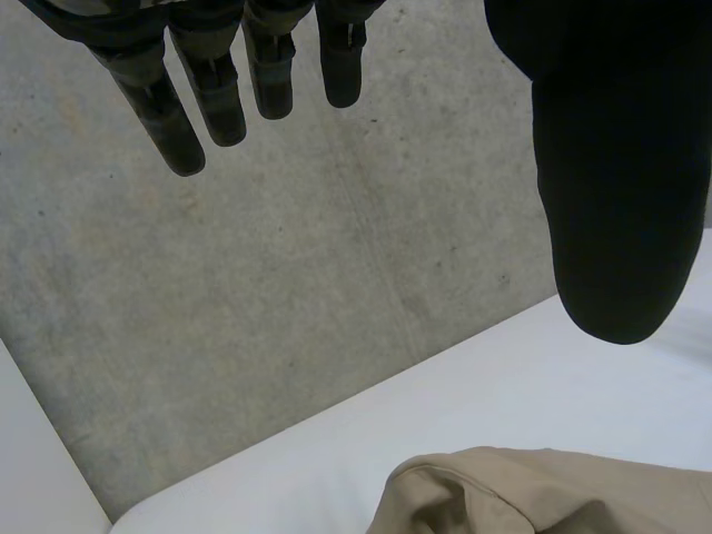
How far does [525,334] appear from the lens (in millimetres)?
745

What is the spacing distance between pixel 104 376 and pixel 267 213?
0.359 m

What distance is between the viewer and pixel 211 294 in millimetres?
696

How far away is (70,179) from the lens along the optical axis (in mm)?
628

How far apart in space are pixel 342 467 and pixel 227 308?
302 millimetres

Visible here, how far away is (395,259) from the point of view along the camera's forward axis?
0.766m

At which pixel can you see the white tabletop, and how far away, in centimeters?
[501,378], 64.9 centimeters

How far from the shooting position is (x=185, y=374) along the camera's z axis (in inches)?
27.61

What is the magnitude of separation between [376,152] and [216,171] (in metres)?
0.262

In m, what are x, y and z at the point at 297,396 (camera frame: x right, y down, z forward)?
(-0.102, 0.217, 0.751)

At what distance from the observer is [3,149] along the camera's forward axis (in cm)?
60.3

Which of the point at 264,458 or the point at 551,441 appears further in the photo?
the point at 264,458

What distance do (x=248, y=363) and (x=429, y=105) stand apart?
0.535m

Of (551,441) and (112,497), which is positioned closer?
(551,441)

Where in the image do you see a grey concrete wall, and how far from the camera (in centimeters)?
(277, 289), 72.1 centimeters

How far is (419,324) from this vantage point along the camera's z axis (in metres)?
0.791

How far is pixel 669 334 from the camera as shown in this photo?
1.912 feet

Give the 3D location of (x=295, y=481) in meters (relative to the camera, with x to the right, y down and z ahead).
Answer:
(-0.086, 0.292, 0.603)
